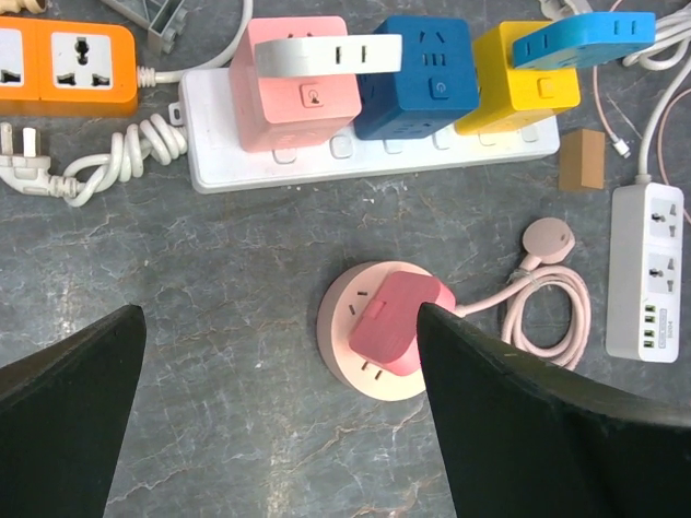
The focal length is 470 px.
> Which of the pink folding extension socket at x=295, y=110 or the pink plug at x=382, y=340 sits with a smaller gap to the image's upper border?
The pink folding extension socket
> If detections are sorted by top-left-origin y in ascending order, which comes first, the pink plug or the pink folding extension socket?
The pink folding extension socket
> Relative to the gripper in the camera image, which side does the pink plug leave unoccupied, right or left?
Left
